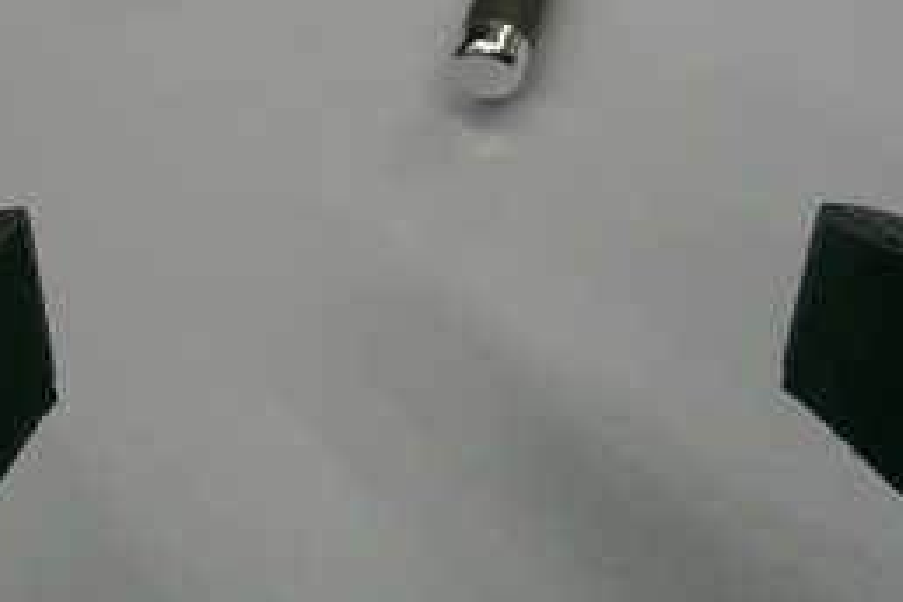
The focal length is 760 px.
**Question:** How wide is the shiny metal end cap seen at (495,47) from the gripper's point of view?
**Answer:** 1.8 cm

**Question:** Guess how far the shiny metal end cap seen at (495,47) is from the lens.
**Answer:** 18.4 cm

